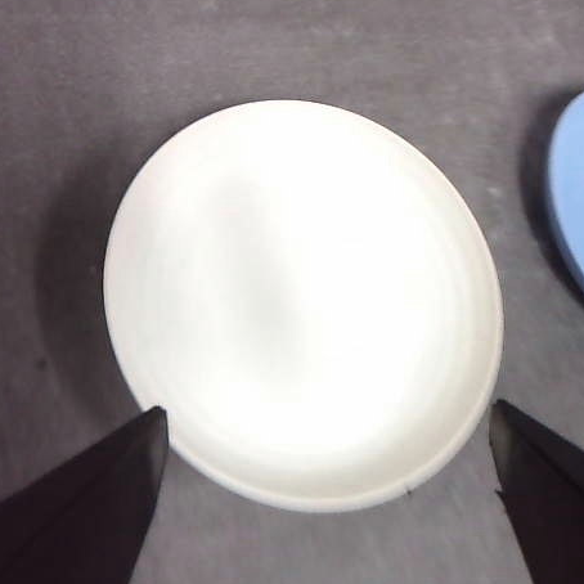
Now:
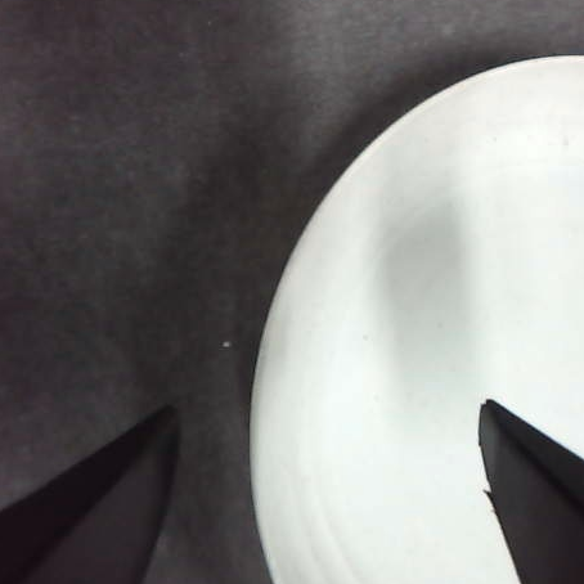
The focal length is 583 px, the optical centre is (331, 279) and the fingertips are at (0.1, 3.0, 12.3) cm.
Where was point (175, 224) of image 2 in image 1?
[57, 204]
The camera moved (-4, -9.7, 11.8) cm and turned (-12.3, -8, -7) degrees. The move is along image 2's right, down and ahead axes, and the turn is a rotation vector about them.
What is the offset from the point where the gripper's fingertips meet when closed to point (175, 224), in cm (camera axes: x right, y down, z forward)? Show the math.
Same point in image 1: (57, 204)
Lens distortion: small
Corrected for the turn = (57, 204) rotated by (12.3, 8, 7) degrees = (157, 50)
Parallax in y = 50 - 224 = -174 px
Pixels from centre = 50 - 279 = -229 px
Depth = (focal length × move down - pixels from centre × move ahead) / parallax = (583 × (-9.7) - (-229) × 11.8) / (-174) = (-5655.1 - (-2702.2)) / (-174) = -2952.9 / (-174) = 17.0 cm
Right of the camera = (x - centre x) × depth / focal length = (175 - 331) × 17.0 / 583 = -4.5 cm
Down from the camera = (y - centre y) × depth / focal length = (224 - 279) × 17.0 / 583 = -1.6 cm
Offset = (right, down, depth) - fingertips = (-4.5, -1.6, 17.0) - (0.1, 3.0, 12.3) = (-4.6, -4.6, 4.7) cm
Between the fingers? no
